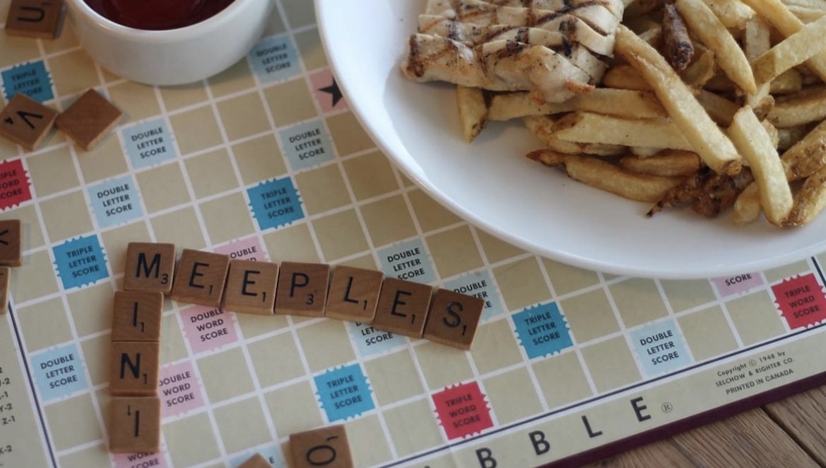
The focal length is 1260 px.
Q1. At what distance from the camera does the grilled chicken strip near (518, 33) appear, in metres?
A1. Roughly 0.476 metres.

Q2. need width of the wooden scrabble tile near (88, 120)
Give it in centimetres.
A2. About 1.9 centimetres.

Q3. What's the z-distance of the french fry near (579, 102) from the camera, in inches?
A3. It's roughly 18.5 inches from the lens.

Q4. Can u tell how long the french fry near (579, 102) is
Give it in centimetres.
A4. 6.4 centimetres, roughly.

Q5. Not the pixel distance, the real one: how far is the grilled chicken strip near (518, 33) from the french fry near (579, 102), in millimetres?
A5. My estimate is 35 millimetres.

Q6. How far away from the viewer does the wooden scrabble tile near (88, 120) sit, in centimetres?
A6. Maybe 50.9 centimetres.

